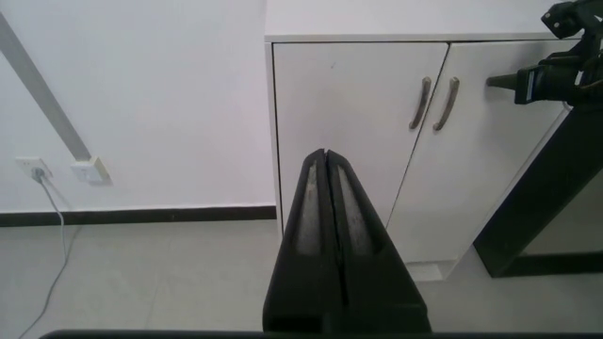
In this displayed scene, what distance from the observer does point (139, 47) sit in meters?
0.720

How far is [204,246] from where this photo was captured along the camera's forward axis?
110.0cm

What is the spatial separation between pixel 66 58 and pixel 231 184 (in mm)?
548

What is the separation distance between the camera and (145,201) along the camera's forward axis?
3.578ft

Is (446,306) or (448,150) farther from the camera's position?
(446,306)

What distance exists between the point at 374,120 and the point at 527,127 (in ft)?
0.993

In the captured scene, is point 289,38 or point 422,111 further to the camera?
point 422,111

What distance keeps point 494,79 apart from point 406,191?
280 mm

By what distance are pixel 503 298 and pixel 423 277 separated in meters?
0.263

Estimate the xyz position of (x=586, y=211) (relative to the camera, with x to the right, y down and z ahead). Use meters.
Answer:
(0.743, 0.098, 0.795)

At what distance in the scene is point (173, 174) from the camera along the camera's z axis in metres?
1.007

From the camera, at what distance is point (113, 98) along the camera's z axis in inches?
31.74

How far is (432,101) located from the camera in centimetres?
51.3

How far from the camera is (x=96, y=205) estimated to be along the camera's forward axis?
1.092m

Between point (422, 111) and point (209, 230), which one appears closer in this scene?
point (422, 111)

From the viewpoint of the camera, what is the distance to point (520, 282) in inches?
40.73

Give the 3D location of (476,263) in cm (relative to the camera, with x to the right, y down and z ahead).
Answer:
(61.6, 31.4, 107.6)

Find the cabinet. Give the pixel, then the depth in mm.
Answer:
(378, 141), 565 mm
